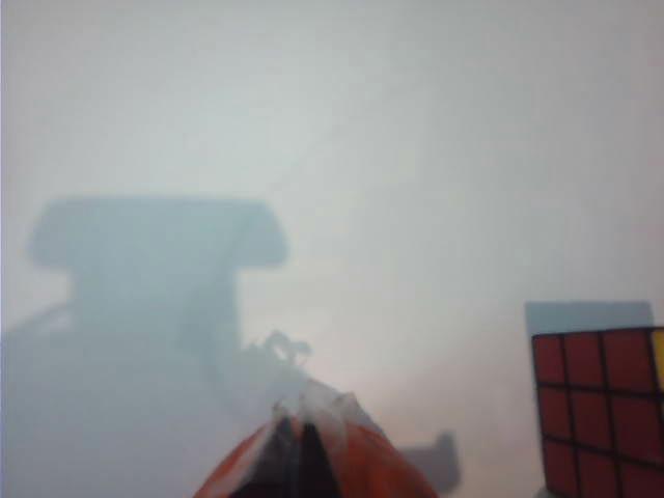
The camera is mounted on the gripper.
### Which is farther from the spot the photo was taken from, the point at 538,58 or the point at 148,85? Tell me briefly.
The point at 538,58 lies farther out.

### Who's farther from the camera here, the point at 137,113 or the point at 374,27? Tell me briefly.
It would be the point at 374,27.

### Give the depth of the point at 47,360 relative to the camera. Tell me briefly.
Roughly 15.1 cm from the viewpoint.

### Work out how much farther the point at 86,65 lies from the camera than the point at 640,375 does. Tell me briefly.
Estimated 3.9 cm.

